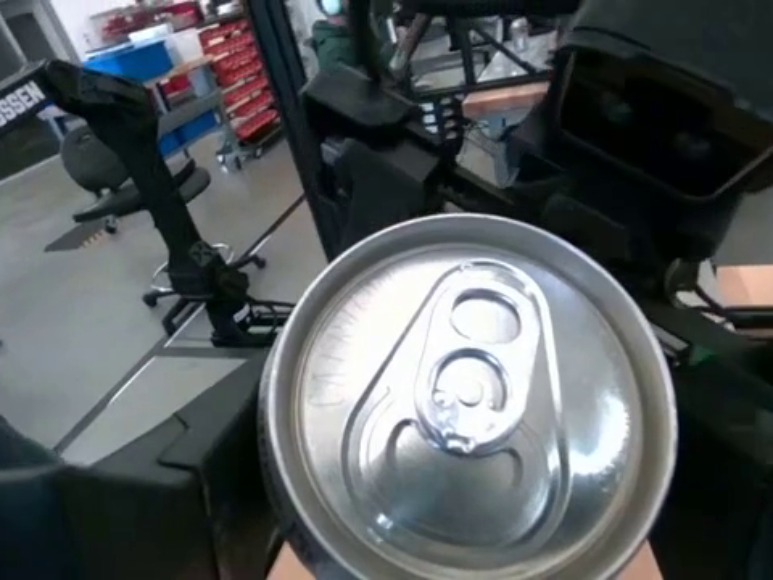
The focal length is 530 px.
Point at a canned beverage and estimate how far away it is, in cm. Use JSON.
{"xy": [469, 405], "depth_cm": 7.4}
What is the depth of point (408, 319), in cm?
8.2
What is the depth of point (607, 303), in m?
0.084
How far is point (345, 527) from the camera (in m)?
0.071
